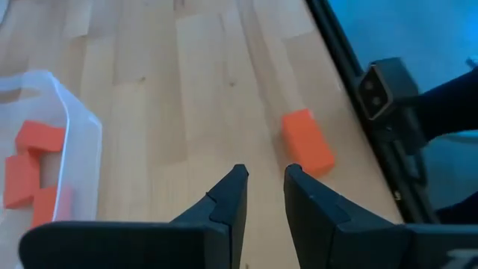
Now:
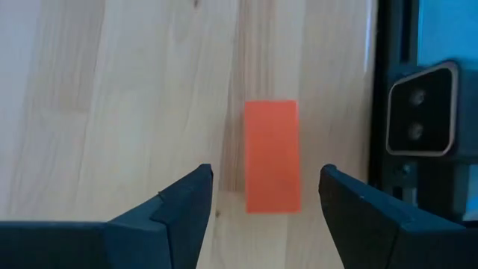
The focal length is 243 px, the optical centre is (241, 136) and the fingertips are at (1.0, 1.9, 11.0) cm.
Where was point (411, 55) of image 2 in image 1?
[360, 72]
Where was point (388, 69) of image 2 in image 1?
[351, 82]
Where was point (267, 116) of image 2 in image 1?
[295, 120]
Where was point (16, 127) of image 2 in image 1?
[145, 181]
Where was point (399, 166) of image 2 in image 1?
[384, 128]
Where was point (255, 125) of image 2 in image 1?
[291, 127]
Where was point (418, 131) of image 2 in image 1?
[377, 100]
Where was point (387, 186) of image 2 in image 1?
[382, 142]
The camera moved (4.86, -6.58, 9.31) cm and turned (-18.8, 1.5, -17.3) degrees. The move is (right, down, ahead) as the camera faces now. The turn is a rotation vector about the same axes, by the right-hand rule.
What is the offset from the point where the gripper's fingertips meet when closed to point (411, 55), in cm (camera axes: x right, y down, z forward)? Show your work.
Match in image 1: (360, 72)
Lens distortion: small
Without the rotation = (360, 72) rotated by (18.8, -1.5, 17.3) degrees = (395, 23)
Shift in y = 23 - 55 = -32 px
Pixels from centre = 23 - 136 = -113 px
Depth = (focal length * move down - pixels from centre * move ahead) / shift = (243 * (-6.58) - (-113) * 9.31) / (-32) = (-1598.94 - (-1052.03)) / (-32) = -546.91 / (-32) = 17.1 cm
Right of the camera ≈ 12.1 cm
Down from the camera ≈ -5.8 cm
Offset = (right, down, depth) - fingertips = (12.1, -5.8, 17.1) - (1.0, 1.9, 11.0) = (11.1, -7.7, 6.1) cm
Between the fingers? no
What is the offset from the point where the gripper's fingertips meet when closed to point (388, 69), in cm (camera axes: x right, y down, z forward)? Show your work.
Match in image 1: (351, 82)
Lens distortion: small
Without the rotation = (351, 82) rotated by (18.8, -1.5, 17.3) degrees = (380, 32)
Shift in y = 32 - 69 = -37 px
Pixels from centre = 32 - 136 = -104 px
Depth = (focal length * move down - pixels from centre * move ahead) / shift = (243 * (-6.58) - (-104) * 9.31) / (-37) = (-1598.94 - (-968.24)) / (-37) = -630.7 / (-37) = 17.0 cm
Right of the camera ≈ 10.4 cm
Down from the camera ≈ -4.7 cm
Offset = (right, down, depth) - fingertips = (10.4, -4.7, 17.0) - (1.0, 1.9, 11.0) = (9.4, -6.6, 6.0) cm
Between the fingers? no
